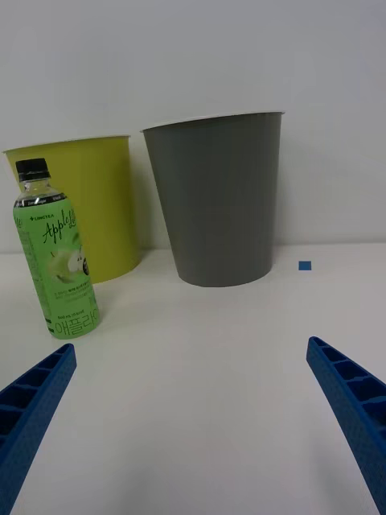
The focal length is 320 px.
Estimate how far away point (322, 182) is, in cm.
55.3
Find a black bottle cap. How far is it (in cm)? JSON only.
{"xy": [38, 169], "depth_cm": 32.9}
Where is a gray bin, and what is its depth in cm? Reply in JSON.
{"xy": [217, 195], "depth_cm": 41.3}
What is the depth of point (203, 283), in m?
0.475
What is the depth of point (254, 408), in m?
0.252
